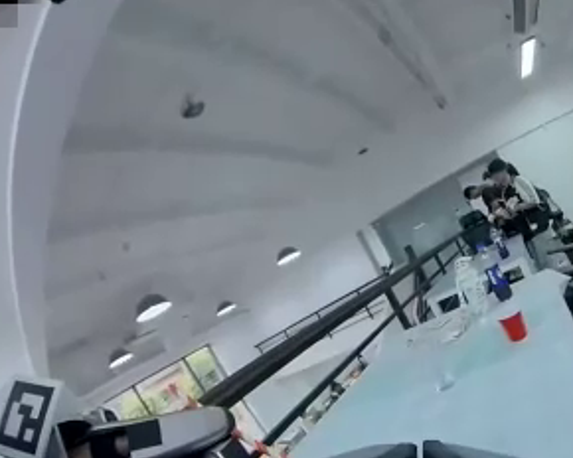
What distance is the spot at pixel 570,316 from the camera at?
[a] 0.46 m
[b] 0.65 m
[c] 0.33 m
[a] 0.46 m
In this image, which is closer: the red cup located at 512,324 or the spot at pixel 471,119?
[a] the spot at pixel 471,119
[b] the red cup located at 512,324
[b] the red cup located at 512,324
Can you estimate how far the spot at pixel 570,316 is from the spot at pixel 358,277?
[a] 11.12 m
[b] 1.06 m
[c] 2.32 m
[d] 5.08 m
[d] 5.08 m
